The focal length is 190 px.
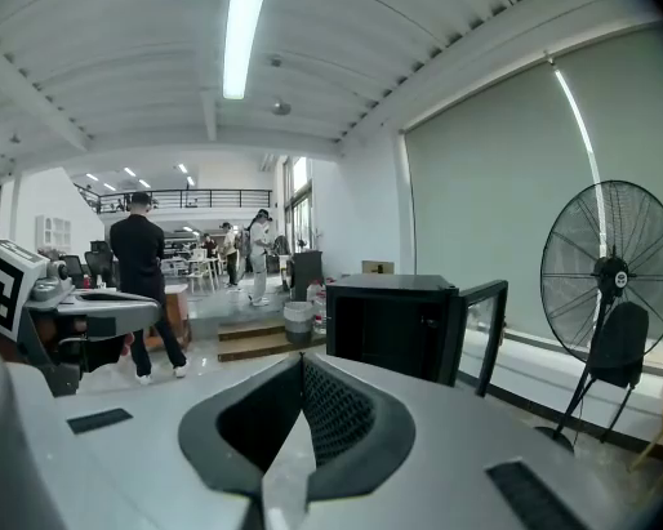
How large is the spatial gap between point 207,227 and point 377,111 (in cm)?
513.1

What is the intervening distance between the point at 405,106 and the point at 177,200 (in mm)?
6234

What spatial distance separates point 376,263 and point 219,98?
8.595ft

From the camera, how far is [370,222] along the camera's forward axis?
2460 mm

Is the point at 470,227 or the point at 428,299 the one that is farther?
the point at 470,227

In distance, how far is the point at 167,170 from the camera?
4.236 meters

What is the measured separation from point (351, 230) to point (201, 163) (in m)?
4.940

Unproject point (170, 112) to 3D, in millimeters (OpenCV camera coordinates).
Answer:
(-1800, -1786, 1427)

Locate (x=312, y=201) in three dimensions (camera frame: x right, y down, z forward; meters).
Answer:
(-0.378, -1.335, 3.970)

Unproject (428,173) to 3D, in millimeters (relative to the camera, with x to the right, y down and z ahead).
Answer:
(1052, -955, 1882)

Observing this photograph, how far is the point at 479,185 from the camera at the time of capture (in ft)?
4.777

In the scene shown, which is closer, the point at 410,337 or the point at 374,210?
the point at 410,337

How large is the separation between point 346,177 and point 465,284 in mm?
2150

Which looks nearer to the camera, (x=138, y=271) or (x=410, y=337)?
(x=410, y=337)

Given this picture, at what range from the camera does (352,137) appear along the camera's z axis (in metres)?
2.483

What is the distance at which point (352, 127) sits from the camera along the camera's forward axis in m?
2.418

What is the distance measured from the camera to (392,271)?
218.5cm

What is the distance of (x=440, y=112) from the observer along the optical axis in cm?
158.7

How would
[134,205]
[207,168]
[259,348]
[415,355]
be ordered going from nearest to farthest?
[415,355] → [134,205] → [259,348] → [207,168]

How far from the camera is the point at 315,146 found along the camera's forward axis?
2.647 m

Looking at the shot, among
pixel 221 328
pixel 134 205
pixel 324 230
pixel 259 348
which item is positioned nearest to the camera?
pixel 134 205

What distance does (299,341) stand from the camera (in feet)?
7.027

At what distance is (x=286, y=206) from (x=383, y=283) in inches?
218.03
